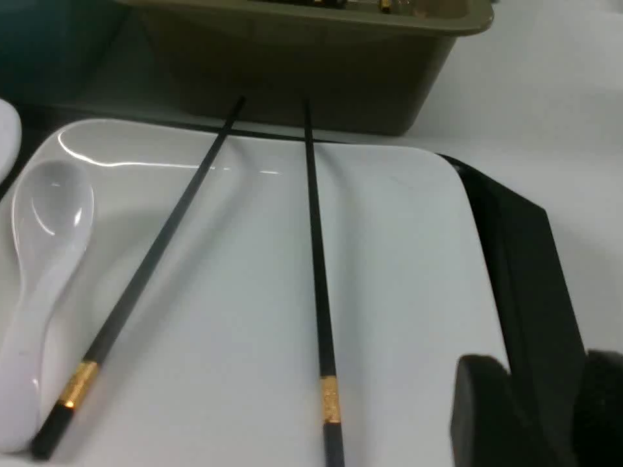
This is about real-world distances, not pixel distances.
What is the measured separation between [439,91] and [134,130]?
0.241 metres

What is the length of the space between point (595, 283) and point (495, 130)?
15.3 centimetres

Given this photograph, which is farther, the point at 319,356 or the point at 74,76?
the point at 74,76

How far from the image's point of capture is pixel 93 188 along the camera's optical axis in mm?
331

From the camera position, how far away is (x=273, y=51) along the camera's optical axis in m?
0.356

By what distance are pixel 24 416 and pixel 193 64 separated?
23.1 cm

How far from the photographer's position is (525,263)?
0.299 metres

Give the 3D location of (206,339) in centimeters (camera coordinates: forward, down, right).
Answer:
(26.3, 4.7, -4.7)

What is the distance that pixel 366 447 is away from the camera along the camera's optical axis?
9.04 inches

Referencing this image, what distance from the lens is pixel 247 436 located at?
229 mm

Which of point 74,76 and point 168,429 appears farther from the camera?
point 74,76

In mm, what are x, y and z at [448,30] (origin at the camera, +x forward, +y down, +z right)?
(328, -113, 76)

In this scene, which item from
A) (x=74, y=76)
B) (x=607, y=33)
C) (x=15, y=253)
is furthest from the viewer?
(x=607, y=33)

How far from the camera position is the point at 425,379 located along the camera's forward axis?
0.838 feet

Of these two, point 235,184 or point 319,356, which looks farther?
point 235,184

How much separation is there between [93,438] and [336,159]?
216 millimetres

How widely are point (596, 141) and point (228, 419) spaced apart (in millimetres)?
339

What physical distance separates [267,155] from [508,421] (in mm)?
298

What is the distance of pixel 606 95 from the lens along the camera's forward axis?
48.2 centimetres

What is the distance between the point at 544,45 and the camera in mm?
551

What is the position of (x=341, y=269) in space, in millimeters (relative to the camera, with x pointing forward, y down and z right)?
(303, 19, 16)

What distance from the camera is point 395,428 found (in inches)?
9.31

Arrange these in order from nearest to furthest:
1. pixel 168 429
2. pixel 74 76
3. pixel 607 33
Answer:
pixel 168 429 < pixel 74 76 < pixel 607 33
